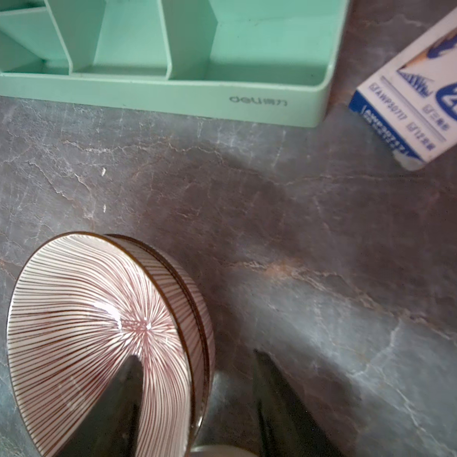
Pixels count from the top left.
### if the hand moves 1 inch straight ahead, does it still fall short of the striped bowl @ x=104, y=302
yes

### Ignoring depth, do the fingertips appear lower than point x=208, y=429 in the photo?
No.

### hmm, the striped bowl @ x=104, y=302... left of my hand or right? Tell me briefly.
From what I can see, left.

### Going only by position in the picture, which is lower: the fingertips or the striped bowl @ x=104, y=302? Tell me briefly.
In the picture, the fingertips appear lower than the striped bowl @ x=104, y=302.

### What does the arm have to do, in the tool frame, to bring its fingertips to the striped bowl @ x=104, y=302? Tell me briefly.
It's 5.7 cm left, 2.5 cm down and 6.1 cm forward.

